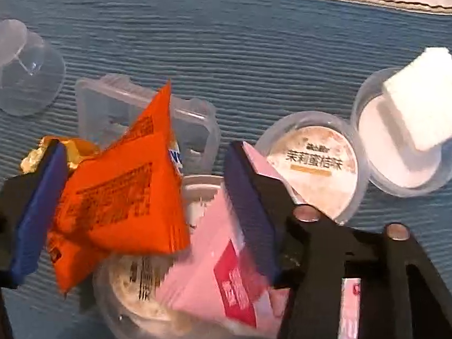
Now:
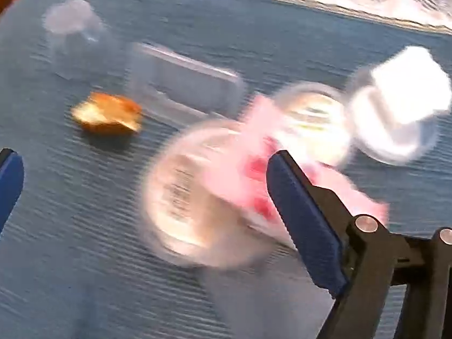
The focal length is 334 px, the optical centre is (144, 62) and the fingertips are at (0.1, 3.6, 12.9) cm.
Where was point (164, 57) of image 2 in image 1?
[115, 93]
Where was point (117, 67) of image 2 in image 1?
[70, 96]
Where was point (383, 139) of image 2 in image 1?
[399, 166]
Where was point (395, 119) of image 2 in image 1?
[413, 142]
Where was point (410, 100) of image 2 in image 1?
[431, 118]
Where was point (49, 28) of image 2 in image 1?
out of view
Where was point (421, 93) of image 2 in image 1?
[444, 107]
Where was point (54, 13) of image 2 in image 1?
out of view
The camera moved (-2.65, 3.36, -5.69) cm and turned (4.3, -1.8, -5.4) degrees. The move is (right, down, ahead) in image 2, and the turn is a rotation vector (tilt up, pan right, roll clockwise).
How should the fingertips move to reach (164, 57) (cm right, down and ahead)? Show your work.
Match in image 1: (115, 93)
Lens distortion: small
With the camera's turn undone = (115, 93) rotated by (-4.3, 1.8, 5.4) degrees = (121, 116)
Parallax in y = 116 − 57 = 59 px
Pixels from centre = 116 − 62 = 54 px
Depth = (focal length × move down − pixels from centre × move ahead) ÷ parallax = (334 × 3.36 − 54 × (-5.69)) ÷ 59 = (1122.24 − (-307.26)) ÷ 59 = 1429.5 ÷ 59 = 24.2 cm
Right of the camera = (x − centre x) × depth ÷ focal length = (164 − 144) × 24.2 ÷ 334 = 1.4 cm
Down from the camera = (y − centre y) × depth ÷ focal length = (57 − 62) × 24.2 ÷ 334 = -0.4 cm
Offset = (right, down, depth) − fingertips = (1.4, -0.4, 24.2) − (0.1, 3.6, 12.9) = (1.3, -4.0, 11.3) cm
If I closed now, would that point be between the fingertips? no
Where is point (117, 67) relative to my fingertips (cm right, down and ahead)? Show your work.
Match in image 1: (70, 96)
Lens distortion: small
With the camera's turn undone = (70, 96) rotated by (-4.3, 1.8, 5.4) degrees = (76, 115)
Parallax in y = 115 − 67 = 48 px
Pixels from centre = 115 − 62 = 53 px
Depth = (focal length × move down − pixels from centre × move ahead) ÷ parallax = (334 × 3.36 − 53 × (-5.69)) ÷ 48 = (1122.24 − (-301.57)) ÷ 48 = 1423.81 ÷ 48 = 29.7 cm
Right of the camera = (x − centre x) × depth ÷ focal length = (117 − 144) × 29.7 ÷ 334 = -2.4 cm
Down from the camera = (y − centre y) × depth ÷ focal length = (67 − 62) × 29.7 ÷ 334 = 0.4 cm
Offset = (right, down, depth) − fingertips = (-2.4, 0.4, 29.7) − (0.1, 3.6, 12.9) = (-2.5, -3.2, 16.8) cm
If I closed now, would that point be between the fingertips? no
